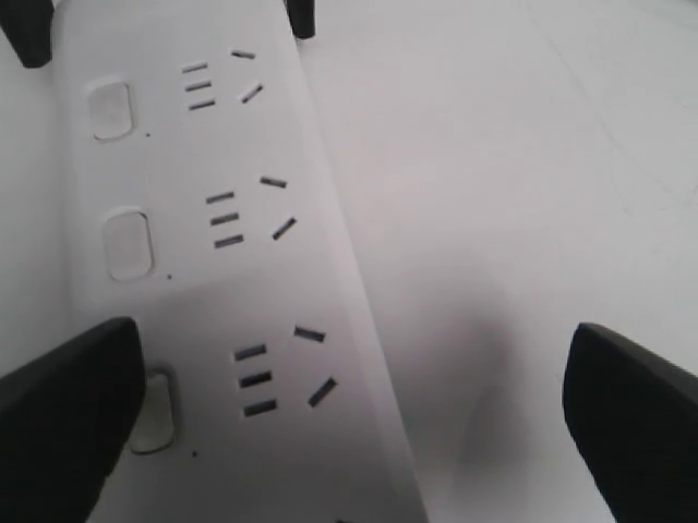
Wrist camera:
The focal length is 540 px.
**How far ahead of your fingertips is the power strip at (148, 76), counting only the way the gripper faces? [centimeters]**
4.9 centimeters

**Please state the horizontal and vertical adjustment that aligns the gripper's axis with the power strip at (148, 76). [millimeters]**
54 millimeters to the left, then 63 millimeters up

